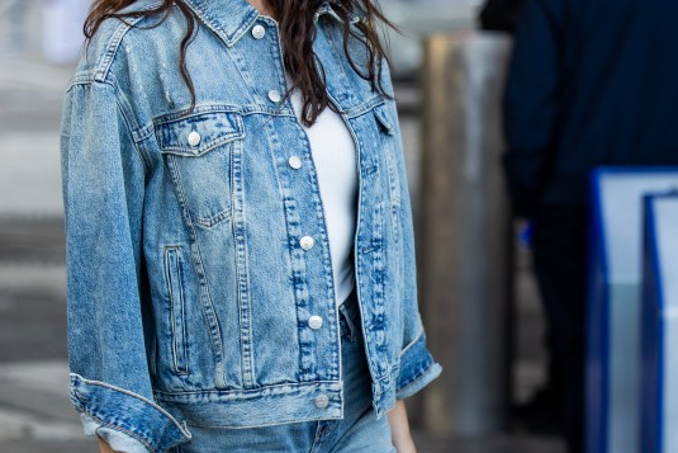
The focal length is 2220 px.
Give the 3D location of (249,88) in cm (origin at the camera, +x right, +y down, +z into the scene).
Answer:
(-12, -18, 293)

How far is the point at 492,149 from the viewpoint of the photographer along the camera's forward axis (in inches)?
298

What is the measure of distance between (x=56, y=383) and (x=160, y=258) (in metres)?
5.61

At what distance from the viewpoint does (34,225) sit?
41.5 ft

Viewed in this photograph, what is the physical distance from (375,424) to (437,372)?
180mm

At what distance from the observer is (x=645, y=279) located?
5004 mm

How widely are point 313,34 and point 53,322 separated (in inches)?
269

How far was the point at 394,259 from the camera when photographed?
9.90 ft

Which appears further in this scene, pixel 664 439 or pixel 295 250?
pixel 664 439

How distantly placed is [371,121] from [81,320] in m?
0.48

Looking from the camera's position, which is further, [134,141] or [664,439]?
[664,439]

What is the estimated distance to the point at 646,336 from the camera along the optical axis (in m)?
5.01

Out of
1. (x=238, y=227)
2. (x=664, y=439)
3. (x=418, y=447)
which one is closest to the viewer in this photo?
(x=238, y=227)

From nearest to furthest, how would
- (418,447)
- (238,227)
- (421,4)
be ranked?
(238,227) < (418,447) < (421,4)

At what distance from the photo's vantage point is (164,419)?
2875mm

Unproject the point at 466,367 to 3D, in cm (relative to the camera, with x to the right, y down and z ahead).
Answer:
(44, 48, 755)

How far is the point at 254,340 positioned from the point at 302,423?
13cm

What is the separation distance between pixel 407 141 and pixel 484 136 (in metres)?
9.29

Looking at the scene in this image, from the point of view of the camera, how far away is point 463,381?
7547 millimetres

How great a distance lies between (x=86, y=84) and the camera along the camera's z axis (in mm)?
2887

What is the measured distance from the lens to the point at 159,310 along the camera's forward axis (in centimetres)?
294

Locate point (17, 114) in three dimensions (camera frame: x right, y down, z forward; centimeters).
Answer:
(-273, -94, 1875)
